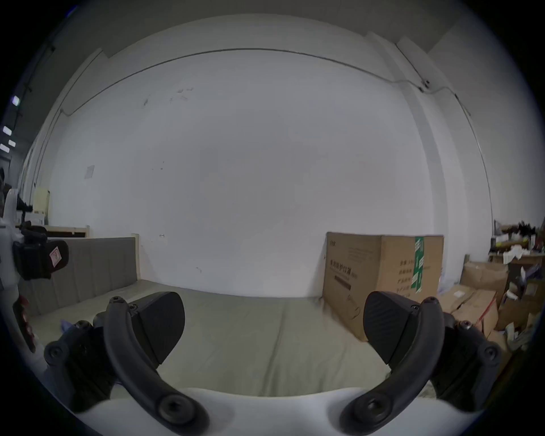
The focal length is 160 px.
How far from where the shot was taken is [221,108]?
1.169 m

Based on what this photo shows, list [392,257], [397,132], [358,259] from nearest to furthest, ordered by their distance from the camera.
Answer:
[392,257] → [358,259] → [397,132]

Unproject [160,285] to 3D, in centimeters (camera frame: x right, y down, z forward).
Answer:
(-87.5, 52.3, 99.0)

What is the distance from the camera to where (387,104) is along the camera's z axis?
125.7 cm

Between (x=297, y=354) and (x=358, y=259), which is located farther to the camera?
(x=358, y=259)

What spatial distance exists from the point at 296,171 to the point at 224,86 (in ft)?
3.758

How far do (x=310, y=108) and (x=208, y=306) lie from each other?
1.730 meters

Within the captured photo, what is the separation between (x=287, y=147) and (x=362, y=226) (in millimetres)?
874

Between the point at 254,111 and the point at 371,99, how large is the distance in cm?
131.4

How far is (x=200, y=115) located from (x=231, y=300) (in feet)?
4.972

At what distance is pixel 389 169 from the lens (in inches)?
47.94

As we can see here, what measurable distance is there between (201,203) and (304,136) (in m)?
0.971

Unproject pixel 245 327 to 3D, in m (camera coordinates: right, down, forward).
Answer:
(-0.131, 0.535, 0.668)

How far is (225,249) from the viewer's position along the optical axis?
1.100 m

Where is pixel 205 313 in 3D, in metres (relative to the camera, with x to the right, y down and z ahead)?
(-0.372, 0.528, 0.748)

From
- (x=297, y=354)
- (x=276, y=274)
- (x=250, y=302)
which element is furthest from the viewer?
(x=276, y=274)

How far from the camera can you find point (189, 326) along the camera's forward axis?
0.588 metres

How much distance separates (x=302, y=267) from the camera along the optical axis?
1130 mm

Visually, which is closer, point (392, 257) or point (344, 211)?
point (392, 257)

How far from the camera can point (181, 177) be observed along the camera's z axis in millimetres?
1109

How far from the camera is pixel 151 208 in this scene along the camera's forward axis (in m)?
1.073

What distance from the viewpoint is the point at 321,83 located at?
49.10 inches

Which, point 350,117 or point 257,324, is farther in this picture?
point 350,117
